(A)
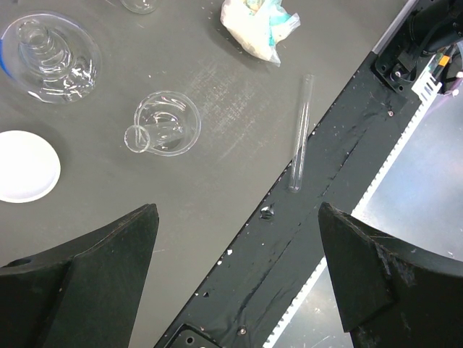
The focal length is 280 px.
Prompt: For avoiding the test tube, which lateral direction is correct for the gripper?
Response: Left

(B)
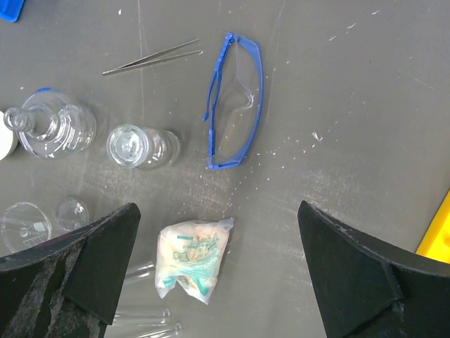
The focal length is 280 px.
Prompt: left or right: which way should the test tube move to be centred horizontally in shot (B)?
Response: Right

